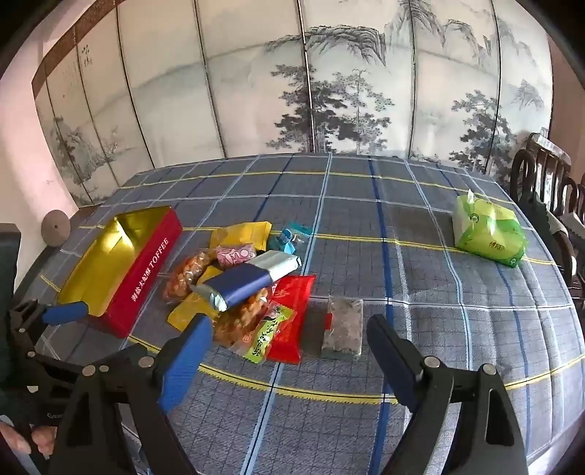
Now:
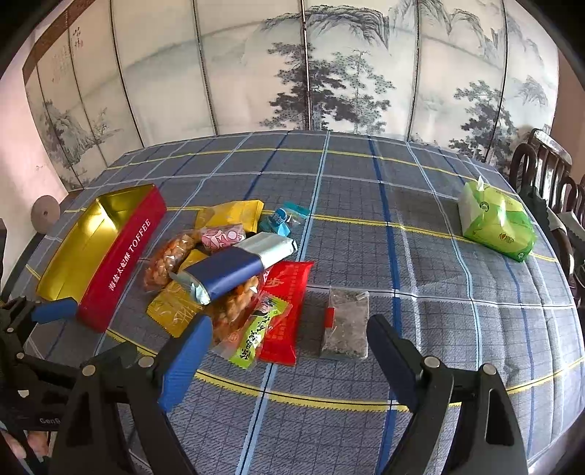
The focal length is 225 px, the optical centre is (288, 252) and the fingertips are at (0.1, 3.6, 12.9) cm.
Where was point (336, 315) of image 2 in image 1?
[333, 320]
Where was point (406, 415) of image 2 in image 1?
[398, 407]
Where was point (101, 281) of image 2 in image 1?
[124, 292]
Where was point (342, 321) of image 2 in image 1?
[339, 324]
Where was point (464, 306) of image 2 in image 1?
[454, 311]
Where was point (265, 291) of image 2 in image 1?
[274, 301]
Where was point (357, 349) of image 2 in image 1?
[352, 348]
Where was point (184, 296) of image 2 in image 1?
[203, 305]
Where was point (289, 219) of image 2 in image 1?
[294, 238]
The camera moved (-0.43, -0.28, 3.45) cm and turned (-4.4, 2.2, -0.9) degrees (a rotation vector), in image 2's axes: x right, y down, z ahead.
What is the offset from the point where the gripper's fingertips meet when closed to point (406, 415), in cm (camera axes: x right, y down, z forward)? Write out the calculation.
Match in image 1: (398, 407)
Lens distortion: too large to triangulate
Depth: about 12.8 cm
Right of the camera: about 9.6 cm
Down from the camera: about 13.2 cm
From the fingertips = (right, down, depth) - fingertips = (9.6, 13.2, 12.8) - (0.1, 3.6, 12.9) = (9.5, 9.6, -0.1) cm
Between the fingers? no
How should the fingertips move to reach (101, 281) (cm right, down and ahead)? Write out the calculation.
Match in image 1: (124, 292)
Lens distortion: too large to triangulate
Depth: about 19.2 cm
Right of the camera: about -21.6 cm
Down from the camera: about 3.3 cm
From the fingertips = (right, down, depth) - fingertips = (-21.6, 3.3, 19.2) - (0.1, 3.6, 12.9) = (-21.7, -0.3, 6.3) cm
Between the fingers? no
